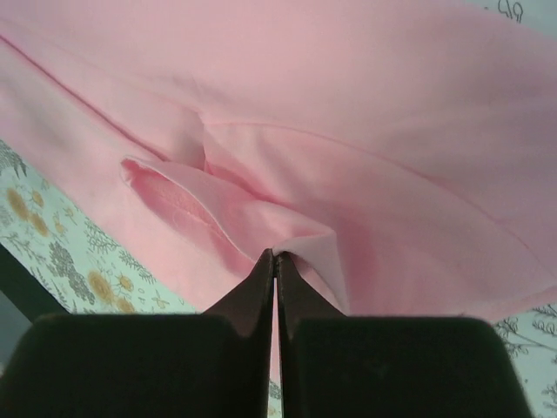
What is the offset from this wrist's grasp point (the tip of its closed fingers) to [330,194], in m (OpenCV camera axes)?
(0.029, -0.029, 0.032)

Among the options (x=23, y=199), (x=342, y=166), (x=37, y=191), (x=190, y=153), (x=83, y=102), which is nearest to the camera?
(x=342, y=166)

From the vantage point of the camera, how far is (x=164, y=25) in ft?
0.641

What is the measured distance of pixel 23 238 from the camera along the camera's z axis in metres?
0.425

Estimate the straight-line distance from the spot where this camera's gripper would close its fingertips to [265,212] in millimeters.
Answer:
52

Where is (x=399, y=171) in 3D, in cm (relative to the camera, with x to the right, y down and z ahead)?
(5.6, -1.9, 15.9)

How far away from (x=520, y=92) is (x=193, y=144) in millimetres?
171

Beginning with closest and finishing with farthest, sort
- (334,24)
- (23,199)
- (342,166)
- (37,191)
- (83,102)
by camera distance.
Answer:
(334,24), (342,166), (83,102), (37,191), (23,199)

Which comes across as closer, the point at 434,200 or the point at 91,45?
the point at 434,200

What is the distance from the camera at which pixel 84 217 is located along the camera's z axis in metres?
0.327

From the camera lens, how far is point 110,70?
0.761 feet

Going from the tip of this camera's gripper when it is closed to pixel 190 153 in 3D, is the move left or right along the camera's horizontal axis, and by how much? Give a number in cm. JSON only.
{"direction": "left", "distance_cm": 5.7}

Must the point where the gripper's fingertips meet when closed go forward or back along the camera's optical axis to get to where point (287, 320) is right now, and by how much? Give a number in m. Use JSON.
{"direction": "back", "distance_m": 0.074}

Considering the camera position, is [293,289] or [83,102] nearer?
[293,289]

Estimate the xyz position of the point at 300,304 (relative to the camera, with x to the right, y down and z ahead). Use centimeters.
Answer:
(0.5, 2.3, 8.6)

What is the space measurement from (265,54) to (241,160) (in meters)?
0.057

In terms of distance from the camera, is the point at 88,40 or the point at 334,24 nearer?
the point at 334,24

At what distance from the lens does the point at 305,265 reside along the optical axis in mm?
155

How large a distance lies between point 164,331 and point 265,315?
5.0 centimetres

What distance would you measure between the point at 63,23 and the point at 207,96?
0.444 ft

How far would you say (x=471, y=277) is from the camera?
15.8 cm

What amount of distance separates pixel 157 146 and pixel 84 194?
12.1 cm

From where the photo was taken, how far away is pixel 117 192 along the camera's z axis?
282 millimetres

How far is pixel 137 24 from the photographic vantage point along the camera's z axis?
20.5cm

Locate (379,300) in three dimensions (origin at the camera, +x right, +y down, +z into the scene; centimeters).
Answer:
(5.6, 4.9, 18.9)

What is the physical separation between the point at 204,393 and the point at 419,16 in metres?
0.153

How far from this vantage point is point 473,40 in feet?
0.422
